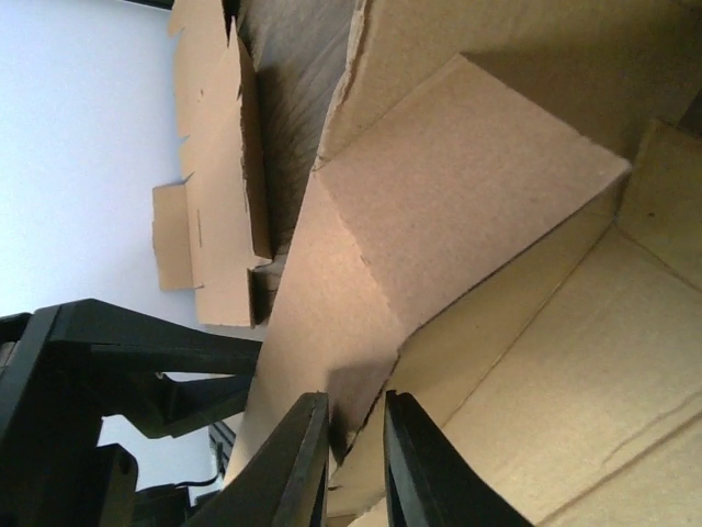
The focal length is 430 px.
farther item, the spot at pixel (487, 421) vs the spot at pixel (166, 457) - the spot at pixel (166, 457)
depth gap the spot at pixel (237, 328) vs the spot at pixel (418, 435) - 45 cm
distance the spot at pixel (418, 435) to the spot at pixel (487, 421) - 12 cm
